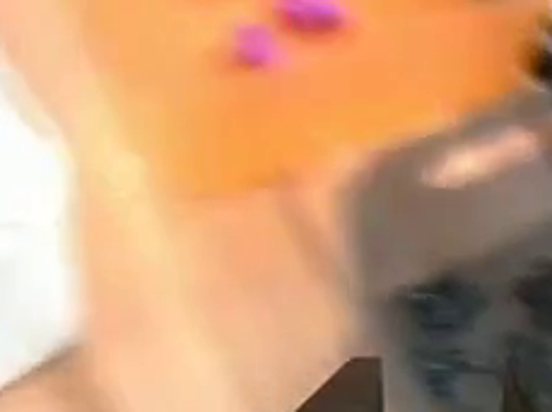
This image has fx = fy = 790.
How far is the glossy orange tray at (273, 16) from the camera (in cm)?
35.1
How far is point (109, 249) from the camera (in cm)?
29.8
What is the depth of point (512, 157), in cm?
33.7
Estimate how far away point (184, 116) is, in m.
0.254
